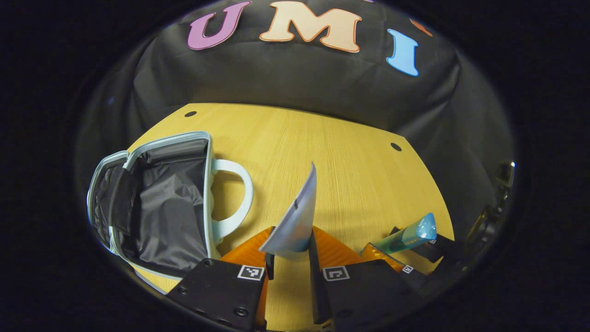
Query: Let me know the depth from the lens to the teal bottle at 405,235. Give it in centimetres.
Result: 11.5cm
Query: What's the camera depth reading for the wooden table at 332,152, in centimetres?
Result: 37.5cm
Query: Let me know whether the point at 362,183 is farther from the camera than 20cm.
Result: yep
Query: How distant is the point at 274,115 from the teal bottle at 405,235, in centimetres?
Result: 53.0cm
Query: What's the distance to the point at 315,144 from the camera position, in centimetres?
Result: 39.2cm
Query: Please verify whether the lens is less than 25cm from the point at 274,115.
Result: nope
